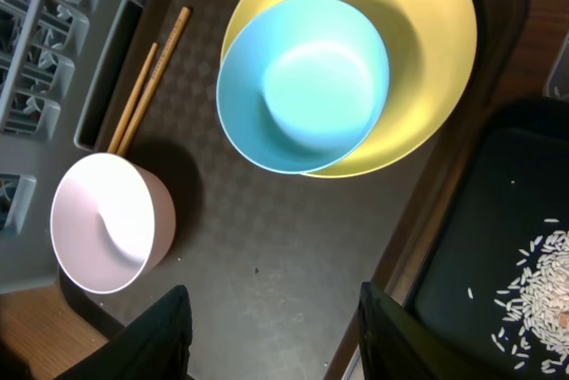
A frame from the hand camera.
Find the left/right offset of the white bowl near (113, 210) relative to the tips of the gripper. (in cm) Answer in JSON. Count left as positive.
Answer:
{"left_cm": 15.6}
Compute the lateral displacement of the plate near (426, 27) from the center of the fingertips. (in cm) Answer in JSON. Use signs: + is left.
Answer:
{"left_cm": -11.1}
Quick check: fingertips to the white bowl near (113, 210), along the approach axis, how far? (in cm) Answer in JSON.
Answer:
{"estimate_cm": 22.9}
